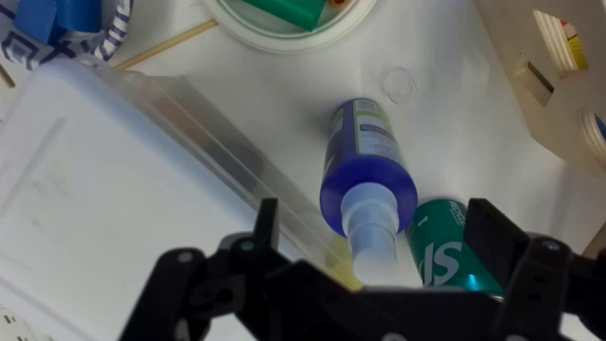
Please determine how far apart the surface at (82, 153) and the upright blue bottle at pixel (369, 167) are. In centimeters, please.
15.9
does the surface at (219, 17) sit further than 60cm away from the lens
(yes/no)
no
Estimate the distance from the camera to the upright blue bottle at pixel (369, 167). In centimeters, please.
17.4
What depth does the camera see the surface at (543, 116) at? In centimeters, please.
25.7
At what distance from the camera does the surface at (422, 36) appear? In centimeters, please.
27.8
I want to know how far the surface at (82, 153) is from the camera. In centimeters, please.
19.5
